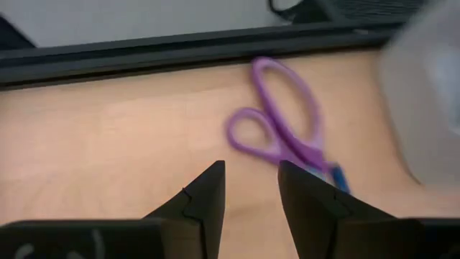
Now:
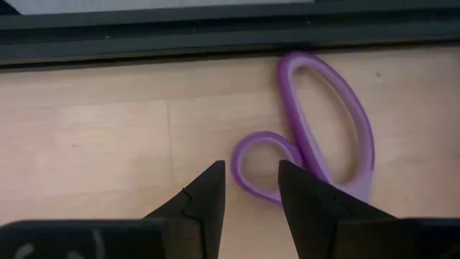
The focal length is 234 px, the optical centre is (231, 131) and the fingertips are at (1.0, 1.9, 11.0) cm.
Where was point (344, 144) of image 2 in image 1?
[303, 116]
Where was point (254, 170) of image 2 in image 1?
[244, 136]
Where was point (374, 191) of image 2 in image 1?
[327, 147]
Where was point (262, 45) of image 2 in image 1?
[238, 53]
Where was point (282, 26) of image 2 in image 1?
[249, 42]
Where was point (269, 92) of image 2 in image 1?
[247, 85]
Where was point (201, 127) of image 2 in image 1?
[203, 110]
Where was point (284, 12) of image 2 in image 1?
[249, 33]
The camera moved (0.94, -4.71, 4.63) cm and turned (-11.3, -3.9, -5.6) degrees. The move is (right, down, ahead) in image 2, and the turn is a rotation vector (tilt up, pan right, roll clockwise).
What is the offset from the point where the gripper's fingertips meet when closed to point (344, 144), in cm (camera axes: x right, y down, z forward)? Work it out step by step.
Same point in image 1: (303, 116)
Lens distortion: small
Corrected for the turn = (303, 116) rotated by (11.3, 3.9, 5.6) degrees = (327, 76)
Disparity in y = 76 - 144 = -68 px
Pixels from centre = 76 - 131 = -55 px
Depth = (focal length × move down - pixels from centre × move ahead) / disparity = (234 × (-4.71) - (-55) × 4.63) / (-68) = (-1102.14 - (-254.65)) / (-68) = -847.49 / (-68) = 12.5 cm
Right of the camera = (x - centre x) × depth / focal length = (344 - 231) × 12.5 / 234 = 6.0 cm
Down from the camera = (y - centre y) × depth / focal length = (144 - 131) × 12.5 / 234 = 0.7 cm
From the fingertips = (right, down, depth) - fingertips = (6.0, 0.7, 12.5) - (1.0, 1.9, 11.0) = (5.0, -1.2, 1.5) cm
Between the fingers? no
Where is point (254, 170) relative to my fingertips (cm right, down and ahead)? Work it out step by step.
Same point in image 1: (244, 136)
Lens distortion: small
Corrected for the turn = (244, 136) rotated by (11.3, 3.9, 5.6) degrees = (262, 91)
Disparity in y = 91 - 170 = -79 px
Pixels from centre = 91 - 131 = -40 px
Depth = (focal length × move down - pixels from centre × move ahead) / disparity = (234 × (-4.71) - (-40) × 4.63) / (-79) = (-1102.14 - (-185.2)) / (-79) = -916.94 / (-79) = 11.6 cm
Right of the camera = (x - centre x) × depth / focal length = (254 - 231) × 11.6 / 234 = 1.1 cm
Down from the camera = (y - centre y) × depth / focal length = (170 - 131) × 11.6 / 234 = 1.9 cm
From the fingertips = (right, down, depth) - fingertips = (1.1, 1.9, 11.6) - (1.0, 1.9, 11.0) = (0.1, 0.0, 0.6) cm
Between the fingers? maybe
